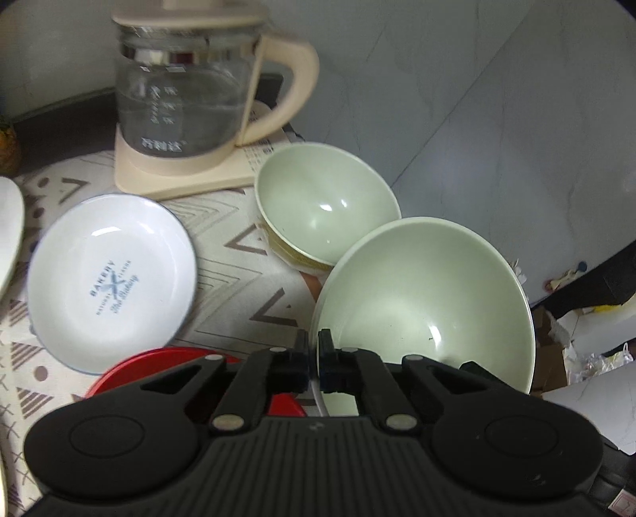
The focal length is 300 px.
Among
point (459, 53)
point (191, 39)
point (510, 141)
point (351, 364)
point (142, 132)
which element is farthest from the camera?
point (510, 141)

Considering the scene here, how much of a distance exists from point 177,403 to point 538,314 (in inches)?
50.96

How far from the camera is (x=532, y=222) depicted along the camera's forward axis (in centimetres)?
59.5

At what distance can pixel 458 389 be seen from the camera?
7.7 centimetres

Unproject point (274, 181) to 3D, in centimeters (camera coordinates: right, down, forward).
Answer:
(-4.0, -8.3, 28.9)

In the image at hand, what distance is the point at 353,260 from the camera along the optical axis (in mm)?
170

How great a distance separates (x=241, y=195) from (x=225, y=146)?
6.1 cm

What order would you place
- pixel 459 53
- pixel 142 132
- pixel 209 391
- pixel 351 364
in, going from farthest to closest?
pixel 459 53
pixel 142 132
pixel 351 364
pixel 209 391

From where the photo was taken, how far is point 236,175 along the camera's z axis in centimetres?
30.6

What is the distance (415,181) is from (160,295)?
2.834 ft

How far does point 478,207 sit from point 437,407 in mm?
818

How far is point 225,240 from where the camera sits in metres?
0.291

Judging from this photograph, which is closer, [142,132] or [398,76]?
[142,132]

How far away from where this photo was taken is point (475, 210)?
743 mm

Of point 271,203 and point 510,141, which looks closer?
point 271,203

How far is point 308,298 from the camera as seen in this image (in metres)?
0.291

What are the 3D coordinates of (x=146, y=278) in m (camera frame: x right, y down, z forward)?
(-0.155, 0.013, 0.241)

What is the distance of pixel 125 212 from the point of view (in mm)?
242

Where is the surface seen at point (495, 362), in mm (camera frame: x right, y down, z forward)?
(127, 69, 171)

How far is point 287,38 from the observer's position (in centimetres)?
21.5

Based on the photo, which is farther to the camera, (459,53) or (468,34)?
(459,53)

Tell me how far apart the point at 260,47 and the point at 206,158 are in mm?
126

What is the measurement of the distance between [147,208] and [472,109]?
80.2 cm
